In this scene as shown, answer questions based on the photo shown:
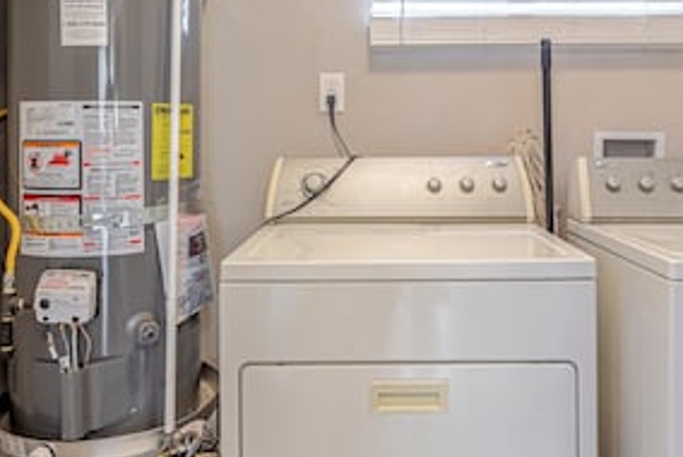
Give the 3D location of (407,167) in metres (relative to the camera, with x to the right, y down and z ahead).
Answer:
(0.19, -0.18, 1.90)

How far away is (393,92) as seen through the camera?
6.71ft

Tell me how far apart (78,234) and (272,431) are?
66 cm

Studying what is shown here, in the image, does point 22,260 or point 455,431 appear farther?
point 22,260

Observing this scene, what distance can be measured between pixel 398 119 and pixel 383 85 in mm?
114

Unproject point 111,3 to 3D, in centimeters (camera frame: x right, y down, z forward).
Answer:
(-54, -53, 155)

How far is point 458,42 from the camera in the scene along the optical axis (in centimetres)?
198

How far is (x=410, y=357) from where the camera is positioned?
50.5 inches

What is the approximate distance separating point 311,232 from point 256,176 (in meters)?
0.43

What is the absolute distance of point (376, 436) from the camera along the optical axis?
1309 mm

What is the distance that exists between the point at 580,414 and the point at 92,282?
1085 millimetres

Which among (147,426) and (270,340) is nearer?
(270,340)

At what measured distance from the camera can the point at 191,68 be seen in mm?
1770

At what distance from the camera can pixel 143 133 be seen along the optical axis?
5.29 ft

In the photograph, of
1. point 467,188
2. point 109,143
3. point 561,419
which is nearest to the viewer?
point 561,419

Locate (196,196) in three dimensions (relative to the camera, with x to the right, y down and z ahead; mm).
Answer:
(-396, -99, 1877)

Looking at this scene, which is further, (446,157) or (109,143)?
(446,157)

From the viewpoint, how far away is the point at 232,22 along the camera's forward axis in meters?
2.03

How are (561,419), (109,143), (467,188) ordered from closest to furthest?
(561,419) → (109,143) → (467,188)

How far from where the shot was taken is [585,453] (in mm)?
1301

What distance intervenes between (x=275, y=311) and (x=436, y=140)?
97cm

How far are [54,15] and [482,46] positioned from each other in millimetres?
1199

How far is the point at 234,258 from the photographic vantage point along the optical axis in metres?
1.34
